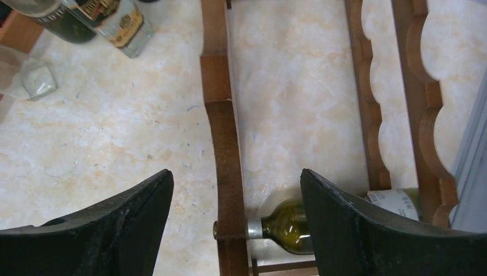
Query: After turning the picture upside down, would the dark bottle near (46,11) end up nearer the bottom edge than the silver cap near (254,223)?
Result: yes
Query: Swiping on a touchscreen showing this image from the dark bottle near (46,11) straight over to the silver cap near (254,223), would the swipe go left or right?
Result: right
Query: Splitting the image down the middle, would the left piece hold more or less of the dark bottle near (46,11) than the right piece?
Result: more
